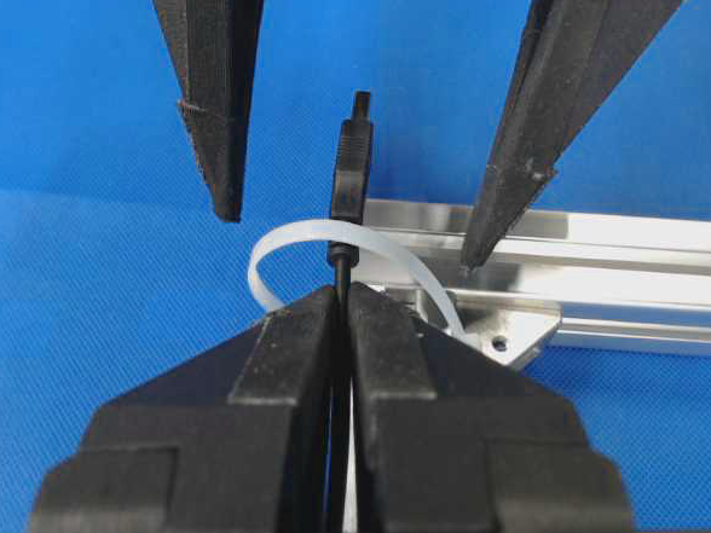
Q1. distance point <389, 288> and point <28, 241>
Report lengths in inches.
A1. Approximately 4.7 in

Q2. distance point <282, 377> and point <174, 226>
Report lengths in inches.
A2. Approximately 6.5 in

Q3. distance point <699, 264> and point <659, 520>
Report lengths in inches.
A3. Approximately 2.7 in

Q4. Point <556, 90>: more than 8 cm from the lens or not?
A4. Yes

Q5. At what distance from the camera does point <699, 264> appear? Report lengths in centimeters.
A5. Approximately 21.1 cm

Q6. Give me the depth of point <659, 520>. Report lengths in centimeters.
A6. Approximately 20.5 cm

